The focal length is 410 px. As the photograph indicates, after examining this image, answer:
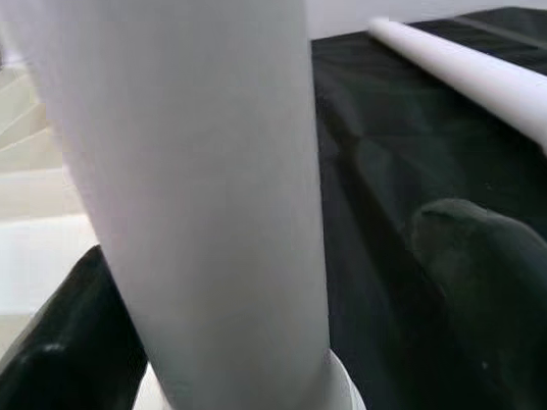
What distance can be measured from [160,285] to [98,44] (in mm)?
34

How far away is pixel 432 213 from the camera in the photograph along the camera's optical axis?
0.316 ft

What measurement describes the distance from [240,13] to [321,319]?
0.052 meters

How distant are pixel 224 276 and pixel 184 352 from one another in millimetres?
18

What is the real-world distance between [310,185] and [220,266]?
0.018 m

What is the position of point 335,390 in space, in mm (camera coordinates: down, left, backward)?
(37, -12, -84)

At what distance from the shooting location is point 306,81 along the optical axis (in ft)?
0.205

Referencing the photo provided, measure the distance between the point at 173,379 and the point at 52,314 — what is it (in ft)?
0.077

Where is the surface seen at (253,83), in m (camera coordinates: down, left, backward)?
(-0.017, 0.003, -0.058)

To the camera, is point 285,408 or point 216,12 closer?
point 216,12

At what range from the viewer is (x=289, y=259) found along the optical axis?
0.201 ft

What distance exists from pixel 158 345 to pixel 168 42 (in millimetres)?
48

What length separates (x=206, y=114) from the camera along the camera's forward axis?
0.189 feet

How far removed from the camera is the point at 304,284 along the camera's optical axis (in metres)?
0.065

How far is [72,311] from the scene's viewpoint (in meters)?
0.063

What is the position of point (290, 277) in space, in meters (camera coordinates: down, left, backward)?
(0.011, -0.002, -0.062)

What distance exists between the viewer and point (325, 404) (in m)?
0.079

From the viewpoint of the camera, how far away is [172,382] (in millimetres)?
73

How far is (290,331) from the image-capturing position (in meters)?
0.068
